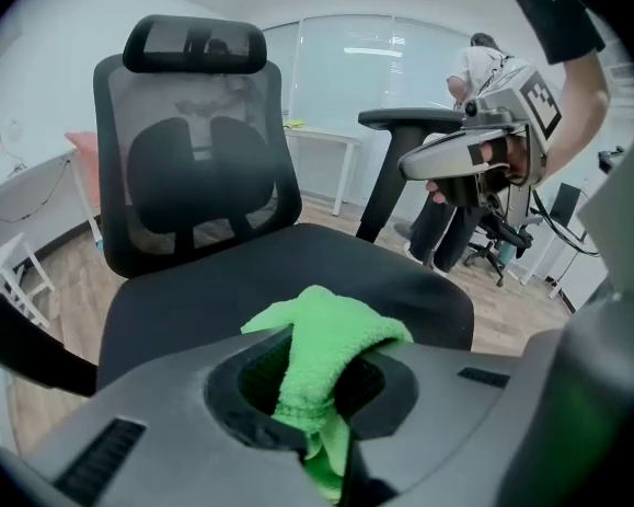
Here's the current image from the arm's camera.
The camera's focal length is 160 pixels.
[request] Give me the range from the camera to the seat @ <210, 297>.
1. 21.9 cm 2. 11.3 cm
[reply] 1. 21.9 cm
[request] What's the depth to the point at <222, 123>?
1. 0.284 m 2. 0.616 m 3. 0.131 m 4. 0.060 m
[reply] 1. 0.284 m
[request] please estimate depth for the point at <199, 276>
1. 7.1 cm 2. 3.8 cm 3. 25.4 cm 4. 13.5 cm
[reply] 3. 25.4 cm
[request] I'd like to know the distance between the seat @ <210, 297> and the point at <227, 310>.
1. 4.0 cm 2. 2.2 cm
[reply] 1. 4.0 cm
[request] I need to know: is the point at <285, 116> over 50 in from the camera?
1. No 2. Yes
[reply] 2. Yes
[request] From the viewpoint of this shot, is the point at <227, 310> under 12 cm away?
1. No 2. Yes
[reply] 1. No
